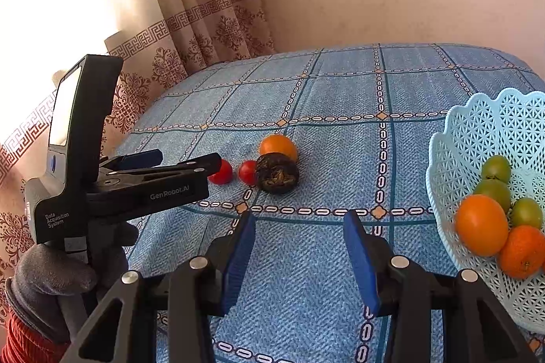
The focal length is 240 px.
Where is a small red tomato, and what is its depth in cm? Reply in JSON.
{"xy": [226, 174], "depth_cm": 25.0}
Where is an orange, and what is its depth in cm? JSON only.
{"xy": [480, 222], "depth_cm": 11.3}
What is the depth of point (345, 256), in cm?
16.9
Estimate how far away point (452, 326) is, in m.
0.05
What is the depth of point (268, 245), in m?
0.19
